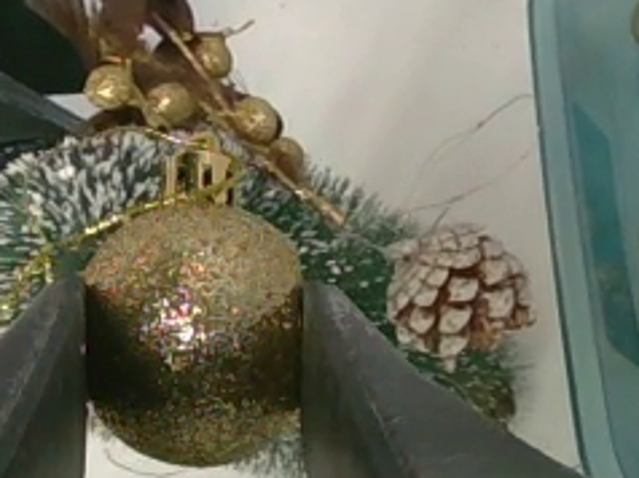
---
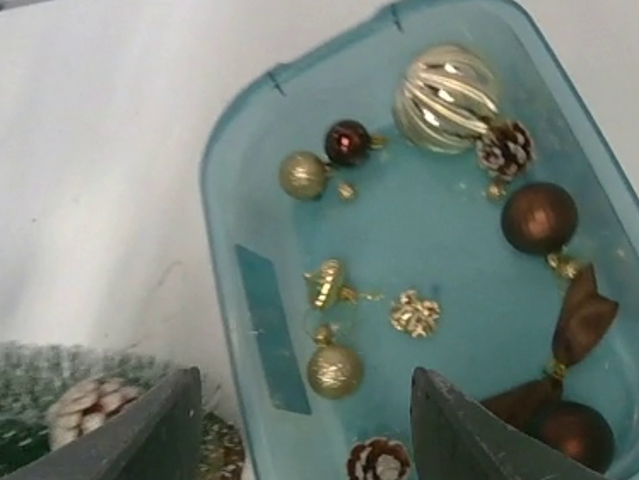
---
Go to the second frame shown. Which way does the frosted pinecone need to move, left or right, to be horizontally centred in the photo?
right
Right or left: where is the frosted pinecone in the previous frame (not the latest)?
right
